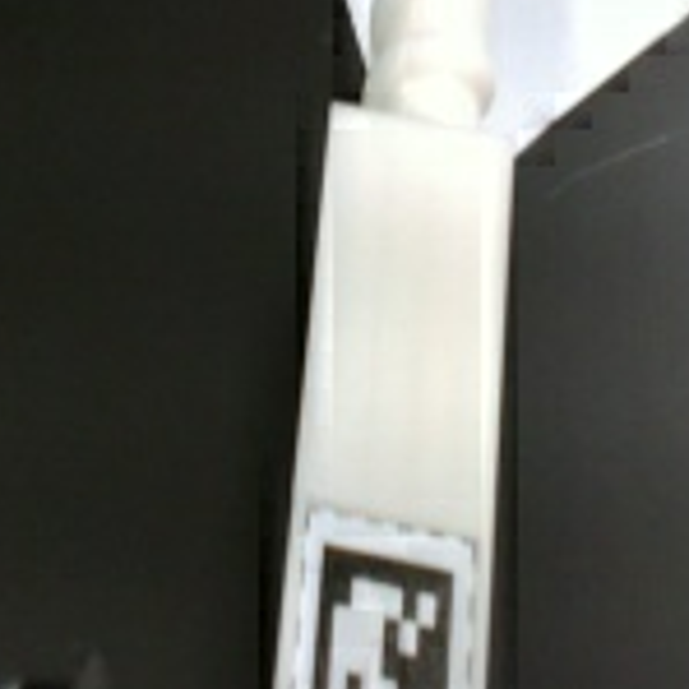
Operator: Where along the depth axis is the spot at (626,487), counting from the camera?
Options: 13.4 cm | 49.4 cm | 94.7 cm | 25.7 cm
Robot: 13.4 cm
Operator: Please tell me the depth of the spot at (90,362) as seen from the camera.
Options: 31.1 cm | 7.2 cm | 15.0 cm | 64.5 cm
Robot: 15.0 cm
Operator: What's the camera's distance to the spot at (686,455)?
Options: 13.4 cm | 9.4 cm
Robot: 13.4 cm
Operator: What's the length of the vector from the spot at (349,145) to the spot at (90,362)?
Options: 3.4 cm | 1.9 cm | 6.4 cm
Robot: 6.4 cm
